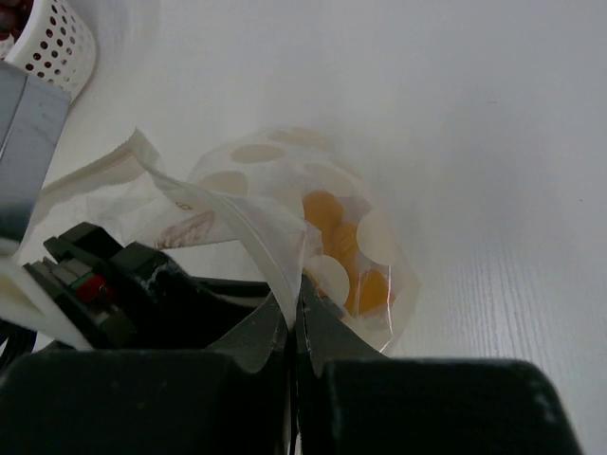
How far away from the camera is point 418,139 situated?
0.292m

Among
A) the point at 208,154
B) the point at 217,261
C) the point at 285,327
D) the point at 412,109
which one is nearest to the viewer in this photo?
the point at 285,327

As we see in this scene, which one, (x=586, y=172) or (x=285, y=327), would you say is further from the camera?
(x=586, y=172)

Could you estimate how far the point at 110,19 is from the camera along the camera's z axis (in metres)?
0.400

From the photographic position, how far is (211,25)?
0.362 m

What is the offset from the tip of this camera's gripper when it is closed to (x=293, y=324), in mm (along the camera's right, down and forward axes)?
(1, 4, -53)

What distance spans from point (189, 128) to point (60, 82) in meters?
0.138

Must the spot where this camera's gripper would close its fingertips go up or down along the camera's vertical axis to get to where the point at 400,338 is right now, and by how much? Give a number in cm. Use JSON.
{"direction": "down", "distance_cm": 5.9}

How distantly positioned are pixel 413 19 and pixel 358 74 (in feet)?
0.210

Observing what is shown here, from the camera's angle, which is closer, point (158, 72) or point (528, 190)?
point (528, 190)

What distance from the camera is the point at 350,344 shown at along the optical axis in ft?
0.270

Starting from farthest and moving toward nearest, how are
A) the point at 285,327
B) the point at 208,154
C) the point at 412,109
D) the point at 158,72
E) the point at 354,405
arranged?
the point at 158,72, the point at 208,154, the point at 412,109, the point at 285,327, the point at 354,405

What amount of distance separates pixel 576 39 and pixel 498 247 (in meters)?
0.167

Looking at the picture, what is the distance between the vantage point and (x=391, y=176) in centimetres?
29.2

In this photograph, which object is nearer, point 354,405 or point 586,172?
point 354,405

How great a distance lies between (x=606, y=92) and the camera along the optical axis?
262mm

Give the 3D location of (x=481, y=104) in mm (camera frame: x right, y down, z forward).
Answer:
(137, -97, 284)

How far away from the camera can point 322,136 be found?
1.024 ft

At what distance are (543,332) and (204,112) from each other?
1.077ft

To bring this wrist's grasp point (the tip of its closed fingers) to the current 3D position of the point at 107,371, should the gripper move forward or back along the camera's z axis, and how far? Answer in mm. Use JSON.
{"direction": "back", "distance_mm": 117}

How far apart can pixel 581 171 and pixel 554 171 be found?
0.017m

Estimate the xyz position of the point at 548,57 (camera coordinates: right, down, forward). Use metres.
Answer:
(0.184, -0.130, 0.276)

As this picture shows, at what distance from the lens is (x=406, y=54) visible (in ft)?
1.002

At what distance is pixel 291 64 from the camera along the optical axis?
33.2 centimetres

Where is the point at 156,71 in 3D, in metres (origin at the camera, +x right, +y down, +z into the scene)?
(-0.147, -0.160, 0.371)

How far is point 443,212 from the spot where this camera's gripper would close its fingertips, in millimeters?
172

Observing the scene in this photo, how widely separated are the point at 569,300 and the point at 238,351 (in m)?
0.259
